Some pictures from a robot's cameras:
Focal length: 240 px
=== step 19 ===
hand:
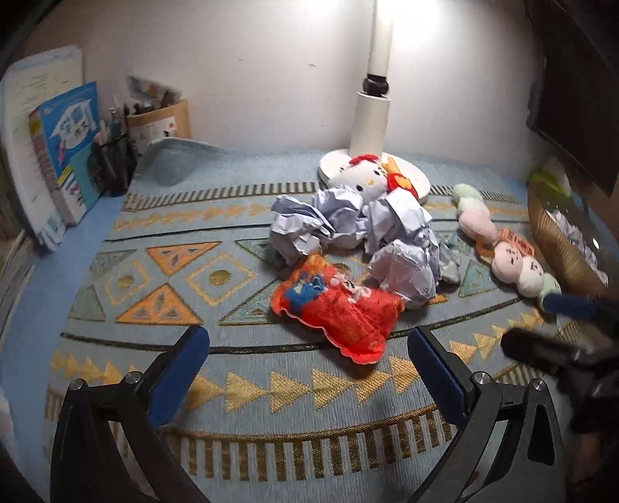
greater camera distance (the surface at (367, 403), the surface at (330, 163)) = the surface at (330, 163)
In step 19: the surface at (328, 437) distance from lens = 10.6 centimetres
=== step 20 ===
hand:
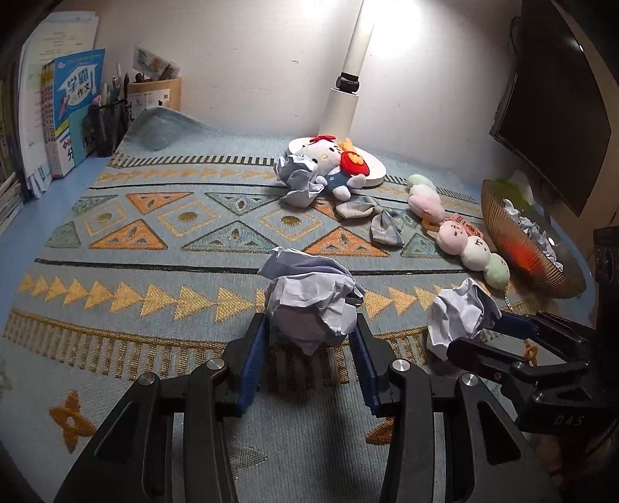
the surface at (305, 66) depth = 30.1 centimetres
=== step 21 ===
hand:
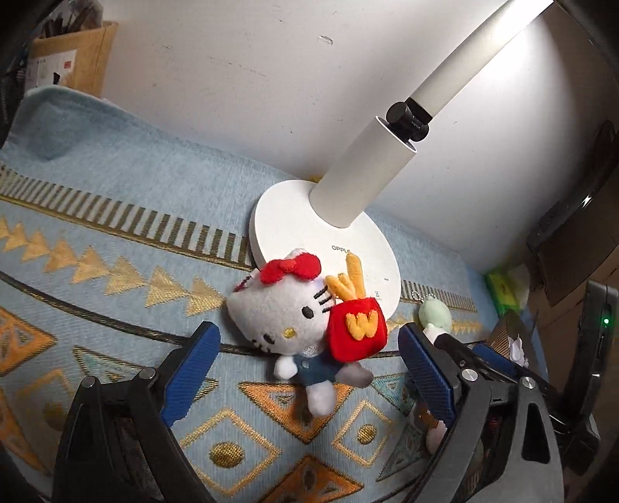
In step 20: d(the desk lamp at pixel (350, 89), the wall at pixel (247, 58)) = 17.7 centimetres
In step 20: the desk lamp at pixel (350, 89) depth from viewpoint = 28.5 centimetres
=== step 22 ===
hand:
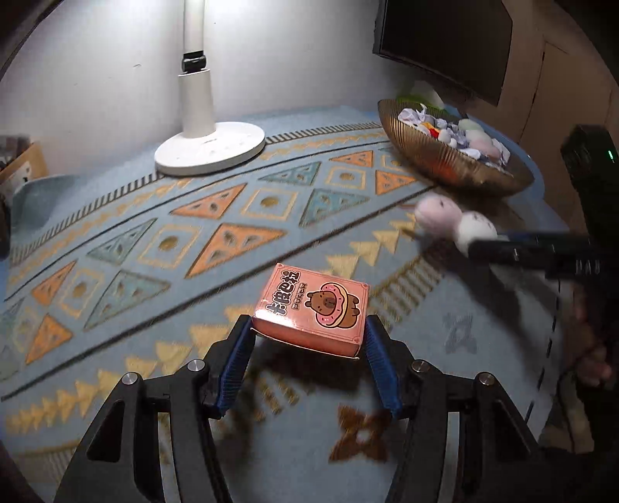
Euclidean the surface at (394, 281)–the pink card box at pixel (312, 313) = 8.3 centimetres
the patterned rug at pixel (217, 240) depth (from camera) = 17.7 centimetres
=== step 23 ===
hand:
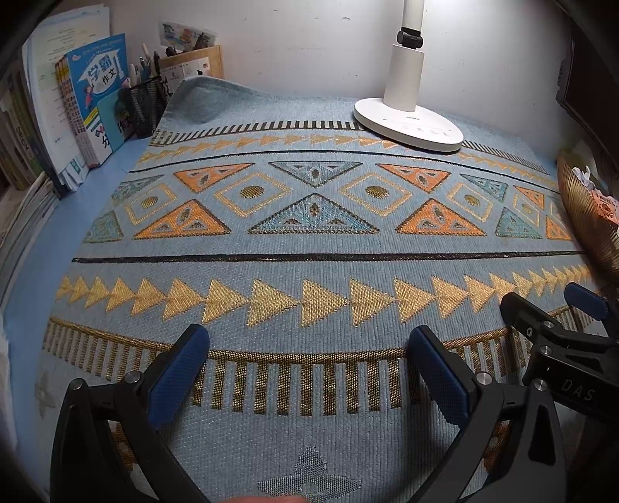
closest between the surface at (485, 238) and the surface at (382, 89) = the surface at (485, 238)
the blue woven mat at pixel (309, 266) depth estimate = 13.5 centimetres
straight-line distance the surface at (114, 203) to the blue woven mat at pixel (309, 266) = 21.0 centimetres
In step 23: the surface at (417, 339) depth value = 9.8 centimetres
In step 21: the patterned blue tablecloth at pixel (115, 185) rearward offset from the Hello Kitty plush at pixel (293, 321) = 2.1 centimetres
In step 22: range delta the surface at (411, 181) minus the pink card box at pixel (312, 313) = 15.6 centimetres
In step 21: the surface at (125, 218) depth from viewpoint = 12.6 centimetres
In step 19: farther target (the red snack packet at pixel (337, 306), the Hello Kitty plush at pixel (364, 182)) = the Hello Kitty plush
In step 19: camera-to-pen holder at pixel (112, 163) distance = 25.3 centimetres
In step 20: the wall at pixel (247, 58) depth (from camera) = 27.6 centimetres
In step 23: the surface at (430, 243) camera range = 14.6 centimetres
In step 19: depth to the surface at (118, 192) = 28.4 centimetres
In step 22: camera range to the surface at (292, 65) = 33.1 centimetres
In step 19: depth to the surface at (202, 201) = 26.0 centimetres
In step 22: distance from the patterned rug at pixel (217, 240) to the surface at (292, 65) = 37.7 centimetres
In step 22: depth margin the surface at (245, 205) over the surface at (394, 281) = 4.3 centimetres
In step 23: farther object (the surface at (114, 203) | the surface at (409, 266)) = the surface at (114, 203)
